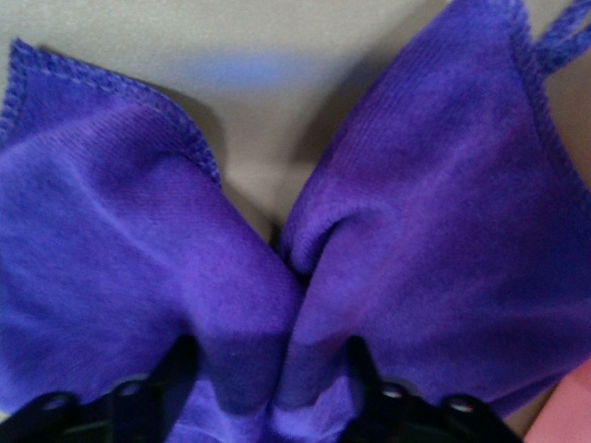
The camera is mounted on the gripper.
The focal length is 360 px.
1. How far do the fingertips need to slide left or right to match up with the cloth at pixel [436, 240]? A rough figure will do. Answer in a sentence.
The horizontal offset in the image from the tool tip to the cloth at pixel [436, 240] is 0.06 m right.
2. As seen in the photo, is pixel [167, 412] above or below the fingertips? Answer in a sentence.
In the photo, pixel [167, 412] is below the fingertips.
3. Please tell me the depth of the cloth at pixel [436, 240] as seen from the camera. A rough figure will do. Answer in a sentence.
From where the picture was taken, the cloth at pixel [436, 240] is about 0.13 m away.
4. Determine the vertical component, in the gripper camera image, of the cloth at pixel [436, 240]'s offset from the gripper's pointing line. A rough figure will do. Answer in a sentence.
According to the wrist camera, the cloth at pixel [436, 240] sits relative to the claw's center line at 0.06 m up.
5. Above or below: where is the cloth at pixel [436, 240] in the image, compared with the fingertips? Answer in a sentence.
The cloth at pixel [436, 240] appears above the fingertips in the image.
